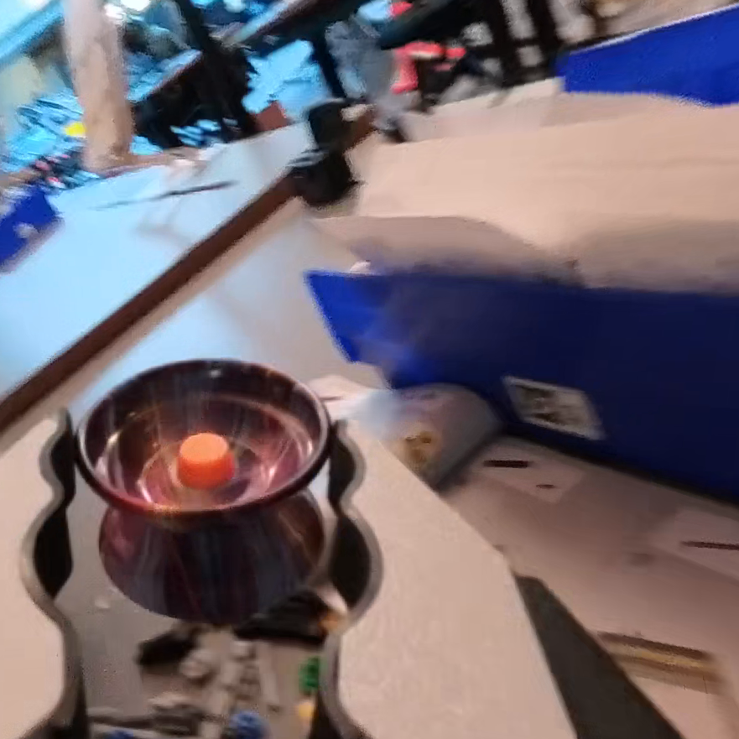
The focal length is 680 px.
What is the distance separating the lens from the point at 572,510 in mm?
312

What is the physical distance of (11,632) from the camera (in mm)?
69

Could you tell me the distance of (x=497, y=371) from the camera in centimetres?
34.1

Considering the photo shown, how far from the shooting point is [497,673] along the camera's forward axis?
0.254ft

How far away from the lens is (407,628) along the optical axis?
8.1 centimetres

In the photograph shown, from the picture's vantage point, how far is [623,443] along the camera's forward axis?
31.3 cm

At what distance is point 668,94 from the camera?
447 millimetres

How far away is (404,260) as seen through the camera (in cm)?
33.6

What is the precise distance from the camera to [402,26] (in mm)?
3173
